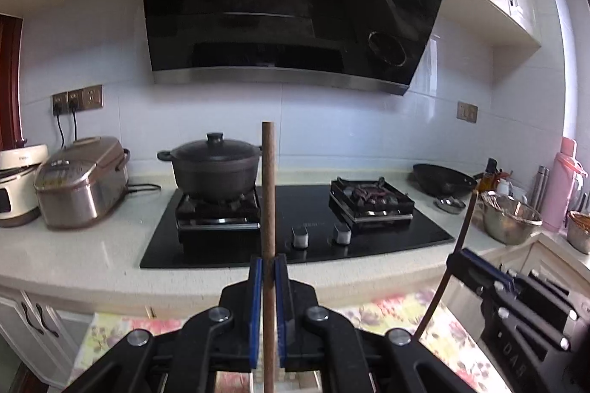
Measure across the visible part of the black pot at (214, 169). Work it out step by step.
True span ≈ 16.9 cm
Edges: (200, 198), (213, 132)
Span in pixels = √((213 − 200)² + (198 − 132)²) = 67 px
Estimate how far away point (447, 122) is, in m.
1.01
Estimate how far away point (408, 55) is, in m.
0.71
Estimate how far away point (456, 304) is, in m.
0.65
